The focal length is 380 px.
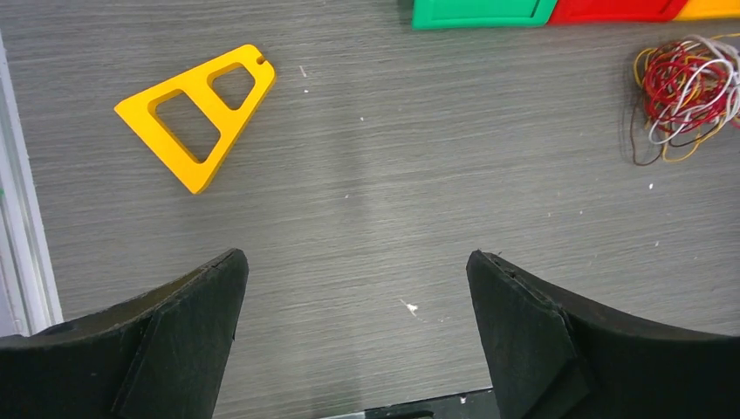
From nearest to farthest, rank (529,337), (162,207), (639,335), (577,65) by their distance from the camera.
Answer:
(639,335) < (529,337) < (162,207) < (577,65)

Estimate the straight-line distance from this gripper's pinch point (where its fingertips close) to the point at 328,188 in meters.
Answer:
0.212

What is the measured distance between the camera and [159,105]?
12.92 inches

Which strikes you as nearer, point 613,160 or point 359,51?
point 359,51

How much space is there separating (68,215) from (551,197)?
454mm

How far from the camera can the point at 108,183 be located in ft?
1.095

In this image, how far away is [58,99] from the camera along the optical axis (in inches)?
12.69

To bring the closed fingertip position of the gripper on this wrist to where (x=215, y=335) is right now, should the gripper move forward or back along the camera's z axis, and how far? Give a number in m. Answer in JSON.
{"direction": "back", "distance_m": 0.035}

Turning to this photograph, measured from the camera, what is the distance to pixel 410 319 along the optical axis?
1.237 ft

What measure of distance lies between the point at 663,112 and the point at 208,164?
0.429 meters

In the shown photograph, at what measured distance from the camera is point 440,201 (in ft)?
1.205

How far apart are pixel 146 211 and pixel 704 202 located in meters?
0.563

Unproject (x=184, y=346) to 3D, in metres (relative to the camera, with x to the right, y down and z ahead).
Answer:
(-0.047, 0.034, 0.095)

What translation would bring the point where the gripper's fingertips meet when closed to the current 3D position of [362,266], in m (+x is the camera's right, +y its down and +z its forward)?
(-0.004, 0.036, 0.217)

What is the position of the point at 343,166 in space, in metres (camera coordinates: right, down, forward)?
(-0.025, -0.041, 0.354)

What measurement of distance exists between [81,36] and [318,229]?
0.857 feet

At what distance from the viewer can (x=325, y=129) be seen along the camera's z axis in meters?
0.349

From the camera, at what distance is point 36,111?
0.321 metres

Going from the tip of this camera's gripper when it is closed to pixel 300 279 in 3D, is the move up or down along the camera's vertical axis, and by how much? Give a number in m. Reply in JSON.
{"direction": "down", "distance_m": 0.048}

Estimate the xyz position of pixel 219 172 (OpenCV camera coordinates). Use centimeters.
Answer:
(-13.7, -3.5, 34.3)

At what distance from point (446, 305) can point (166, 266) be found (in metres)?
0.271

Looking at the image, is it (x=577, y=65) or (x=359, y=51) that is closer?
(x=359, y=51)

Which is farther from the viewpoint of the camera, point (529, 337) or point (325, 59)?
point (325, 59)

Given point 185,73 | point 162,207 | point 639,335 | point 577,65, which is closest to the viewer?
point 639,335

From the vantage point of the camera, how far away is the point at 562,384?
3.18 inches

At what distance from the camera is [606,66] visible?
37.0 centimetres

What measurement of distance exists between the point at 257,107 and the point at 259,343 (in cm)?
22.2
